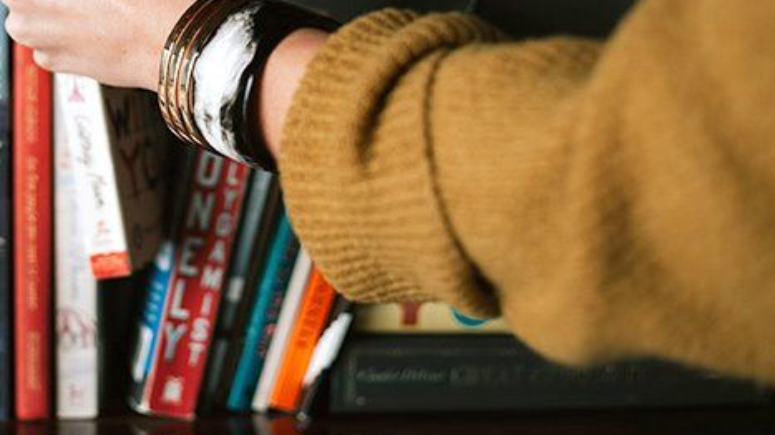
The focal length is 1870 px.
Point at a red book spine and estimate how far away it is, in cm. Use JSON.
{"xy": [34, 234], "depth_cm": 94.1}
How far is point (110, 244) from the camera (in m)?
0.910
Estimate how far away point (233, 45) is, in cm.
71.1
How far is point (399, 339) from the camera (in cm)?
97.1
